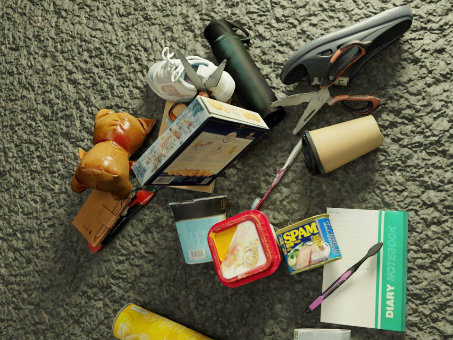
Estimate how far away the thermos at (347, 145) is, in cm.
79.5
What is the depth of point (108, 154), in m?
0.827
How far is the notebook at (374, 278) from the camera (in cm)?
78.4
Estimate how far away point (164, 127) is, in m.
0.902
